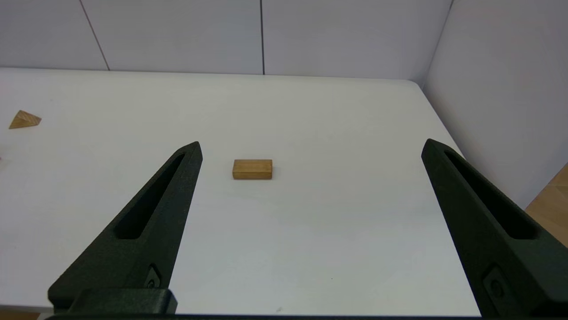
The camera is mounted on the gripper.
- Going by depth from the camera, is the spot at <82, 279> the nearer one relative to the spot at <455, 196>? True or false?
- True
- Can you measure the spot at <435, 17> to the spot at <368, 297> in m? Reply in plain English.
- Best guess: 0.53 m.
- Estimate, in the real 3D scene, the distance from the spot at <82, 279> to the spot at <326, 58>. Use m. Reply in plain English.
- Estimated: 0.61 m.
- How far are the spot at <274, 196> and the spot at <84, 123> from each other in m? Reply in plain English.
- It comes to 0.37 m.
- Camera-wise, the spot at <368, 297> or the spot at <326, 58>, which is closer? Reply in plain English.
- The spot at <368, 297> is closest.
- From where this photo was taken, how far away is the spot at <84, 123> in m? Reply in plain English.
- Around 0.49 m.
- How much distance separates the camera from the spot at <274, 196> in m? Reply in plain English.
- 0.37 m from the camera.
